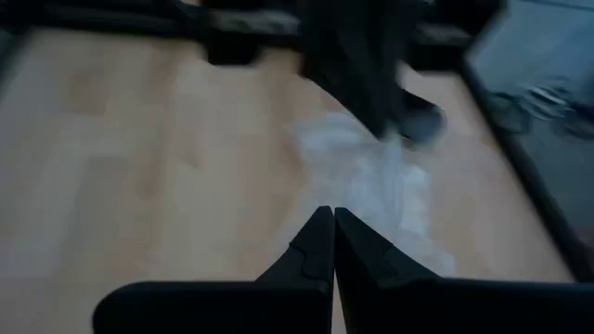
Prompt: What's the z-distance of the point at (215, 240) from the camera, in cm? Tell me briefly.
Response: From the viewpoint of this photo, the point at (215, 240) is 32.8cm away.

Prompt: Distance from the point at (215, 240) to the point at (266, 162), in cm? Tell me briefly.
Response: The distance from the point at (266, 162) to the point at (215, 240) is 11.8cm.

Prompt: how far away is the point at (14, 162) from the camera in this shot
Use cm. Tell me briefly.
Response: Relative to the camera, the point at (14, 162) sits at a depth of 33.0cm.

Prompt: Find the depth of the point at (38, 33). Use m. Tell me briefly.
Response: In camera coordinates, the point at (38, 33) has a depth of 0.436m.

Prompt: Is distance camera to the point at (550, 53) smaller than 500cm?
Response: Yes

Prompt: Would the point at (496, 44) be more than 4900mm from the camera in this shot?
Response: No

